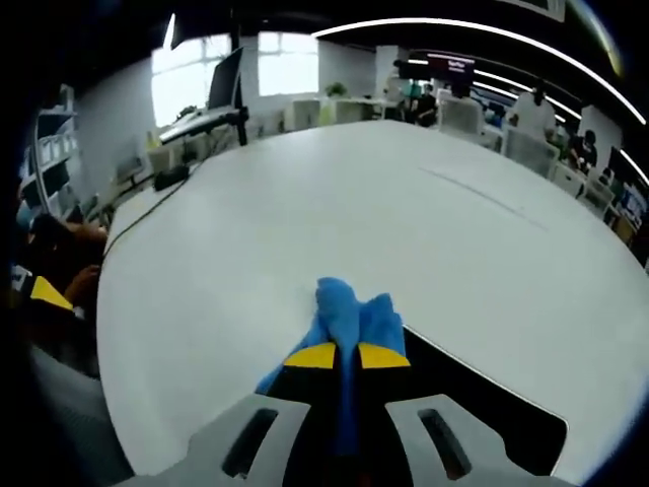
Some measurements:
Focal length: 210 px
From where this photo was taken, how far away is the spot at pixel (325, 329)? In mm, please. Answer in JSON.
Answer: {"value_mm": 119}
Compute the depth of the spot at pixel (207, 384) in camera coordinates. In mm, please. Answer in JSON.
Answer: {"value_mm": 104}
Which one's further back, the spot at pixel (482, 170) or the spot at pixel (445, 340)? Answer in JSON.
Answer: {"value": "spot at pixel (482, 170)"}
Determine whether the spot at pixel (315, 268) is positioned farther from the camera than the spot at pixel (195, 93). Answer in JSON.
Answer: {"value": false}
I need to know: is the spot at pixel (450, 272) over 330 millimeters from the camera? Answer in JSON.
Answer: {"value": false}
